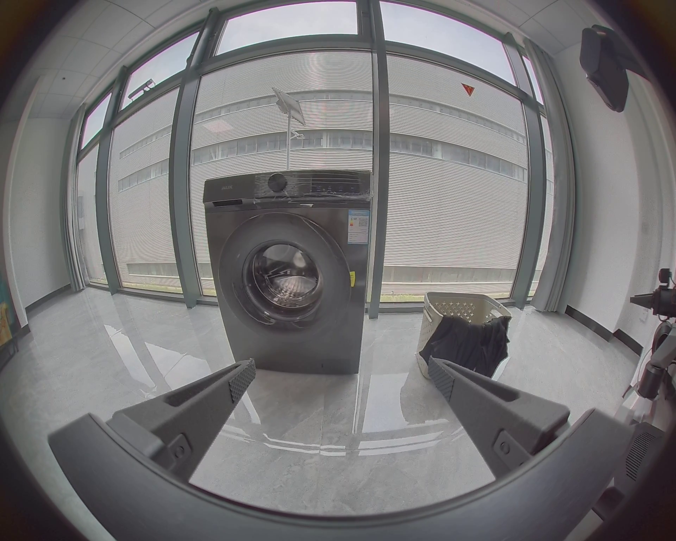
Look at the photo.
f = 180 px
Need the closer of the spot at x=380, y=126 and the washing machine seen at x=289, y=272 to the camera.
washing machine seen at x=289, y=272
Relative to the camera, is the spot at x=196, y=299 nearer than the spot at x=461, y=165? Return a boolean.
false
At what distance from the camera does the spot at x=256, y=145 appear, in cm? Just the number.
106.5
In this image, is the spot at x=444, y=133 over 50 centimetres away from the camera? Return a boolean.
true
From the camera's point of view, which is nearer: the spot at x=344, y=203 or the spot at x=470, y=212?
spot at x=344, y=203
